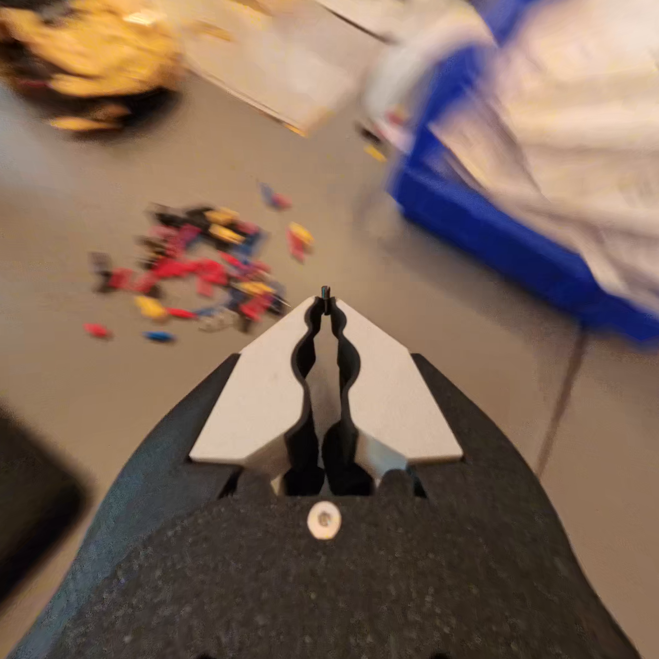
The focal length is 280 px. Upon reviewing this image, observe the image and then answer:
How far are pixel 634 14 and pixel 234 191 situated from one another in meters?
0.286

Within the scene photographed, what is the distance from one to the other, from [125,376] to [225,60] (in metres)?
0.319

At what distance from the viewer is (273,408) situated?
0.248 ft

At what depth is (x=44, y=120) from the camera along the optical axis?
0.741ft

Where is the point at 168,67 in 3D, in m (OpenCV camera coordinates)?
(-0.135, -0.219, 0.232)

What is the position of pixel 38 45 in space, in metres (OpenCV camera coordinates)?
(-0.207, -0.202, 0.196)

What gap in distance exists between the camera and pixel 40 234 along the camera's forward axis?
0.626 ft

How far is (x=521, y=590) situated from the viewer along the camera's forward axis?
1.64 inches

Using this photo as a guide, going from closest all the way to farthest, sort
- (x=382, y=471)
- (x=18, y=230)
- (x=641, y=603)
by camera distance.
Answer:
(x=382, y=471) < (x=641, y=603) < (x=18, y=230)

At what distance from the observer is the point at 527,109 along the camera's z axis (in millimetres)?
172

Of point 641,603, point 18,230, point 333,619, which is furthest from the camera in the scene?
point 18,230

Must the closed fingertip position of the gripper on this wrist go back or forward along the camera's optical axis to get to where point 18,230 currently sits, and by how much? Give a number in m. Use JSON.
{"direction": "forward", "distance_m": 0.037}

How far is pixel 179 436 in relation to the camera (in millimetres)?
68

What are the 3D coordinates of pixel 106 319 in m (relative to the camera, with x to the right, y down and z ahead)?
(-0.142, -0.007, 0.177)

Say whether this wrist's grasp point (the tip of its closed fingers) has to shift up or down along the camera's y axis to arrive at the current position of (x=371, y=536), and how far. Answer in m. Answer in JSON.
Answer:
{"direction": "down", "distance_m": 0.051}

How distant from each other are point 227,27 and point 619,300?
0.429m

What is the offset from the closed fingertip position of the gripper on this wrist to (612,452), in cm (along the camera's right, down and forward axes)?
(19.6, 10.0, 3.8)

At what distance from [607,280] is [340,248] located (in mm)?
169

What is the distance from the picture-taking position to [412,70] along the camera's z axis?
0.157 metres

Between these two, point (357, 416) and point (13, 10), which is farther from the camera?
point (13, 10)

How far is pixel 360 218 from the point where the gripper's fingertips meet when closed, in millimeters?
115

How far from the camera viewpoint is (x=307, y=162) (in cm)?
24.7

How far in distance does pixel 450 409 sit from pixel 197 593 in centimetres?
6.5

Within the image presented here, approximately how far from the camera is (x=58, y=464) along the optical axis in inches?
5.59

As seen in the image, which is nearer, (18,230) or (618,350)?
(18,230)

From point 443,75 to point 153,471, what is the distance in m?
0.217

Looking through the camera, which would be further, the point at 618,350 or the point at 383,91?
the point at 618,350
